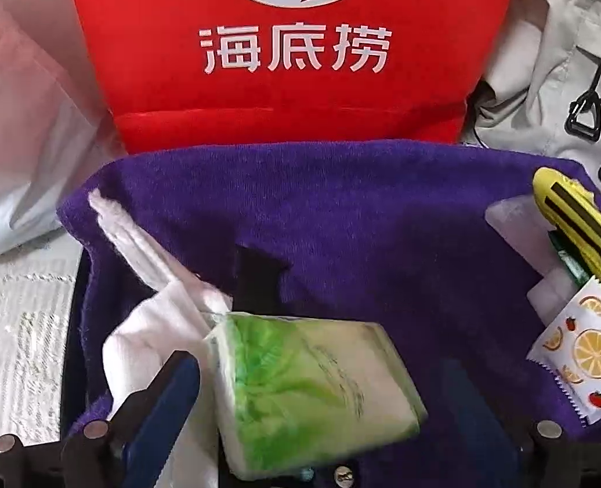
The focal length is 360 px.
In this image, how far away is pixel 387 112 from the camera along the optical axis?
19.3 cm

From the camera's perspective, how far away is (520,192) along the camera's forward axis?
213 millimetres

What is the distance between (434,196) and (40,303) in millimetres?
254

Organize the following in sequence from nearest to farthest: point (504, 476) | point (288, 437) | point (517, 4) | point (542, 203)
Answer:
1. point (504, 476)
2. point (288, 437)
3. point (542, 203)
4. point (517, 4)

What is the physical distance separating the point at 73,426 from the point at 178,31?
0.607ft

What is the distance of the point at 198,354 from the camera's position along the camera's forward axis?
12.1 cm

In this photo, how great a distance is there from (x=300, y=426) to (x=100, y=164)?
0.208 meters

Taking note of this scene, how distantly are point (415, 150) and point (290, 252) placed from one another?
3.77 inches

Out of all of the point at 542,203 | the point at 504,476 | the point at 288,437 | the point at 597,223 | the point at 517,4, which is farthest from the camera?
the point at 517,4

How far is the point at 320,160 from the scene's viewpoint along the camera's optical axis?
0.198m

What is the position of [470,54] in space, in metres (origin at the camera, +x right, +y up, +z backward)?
(0.093, 0.108, -0.162)

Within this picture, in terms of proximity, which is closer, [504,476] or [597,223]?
[504,476]

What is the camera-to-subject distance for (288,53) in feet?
0.530

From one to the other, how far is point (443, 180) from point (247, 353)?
16.5 centimetres

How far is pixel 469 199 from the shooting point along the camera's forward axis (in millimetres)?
215

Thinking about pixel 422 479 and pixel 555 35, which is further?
pixel 555 35

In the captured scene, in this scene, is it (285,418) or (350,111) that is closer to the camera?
(285,418)

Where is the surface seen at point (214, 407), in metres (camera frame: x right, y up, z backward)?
(-0.030, -0.055, -0.109)

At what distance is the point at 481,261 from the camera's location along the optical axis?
19.5cm

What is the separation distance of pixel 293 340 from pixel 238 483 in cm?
5.4

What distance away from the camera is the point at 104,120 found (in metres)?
0.207

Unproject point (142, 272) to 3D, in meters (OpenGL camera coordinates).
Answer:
(-0.066, -0.011, -0.139)

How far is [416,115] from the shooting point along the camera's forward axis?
0.196m
